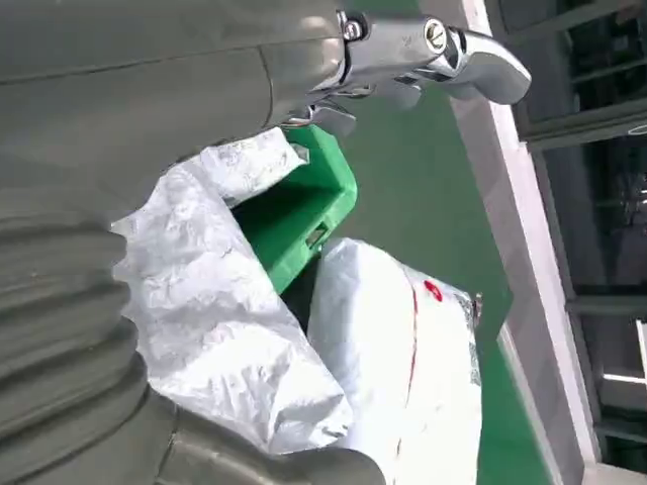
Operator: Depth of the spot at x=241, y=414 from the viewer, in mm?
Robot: I'd say 157 mm.
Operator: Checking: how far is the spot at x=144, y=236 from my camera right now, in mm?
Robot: 159 mm from the camera.
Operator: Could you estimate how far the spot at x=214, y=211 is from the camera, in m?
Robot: Estimated at 0.174 m.
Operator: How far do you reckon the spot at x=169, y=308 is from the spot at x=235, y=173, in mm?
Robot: My estimate is 86 mm.
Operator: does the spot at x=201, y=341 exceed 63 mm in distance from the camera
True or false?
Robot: true
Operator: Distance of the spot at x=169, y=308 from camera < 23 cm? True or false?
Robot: true
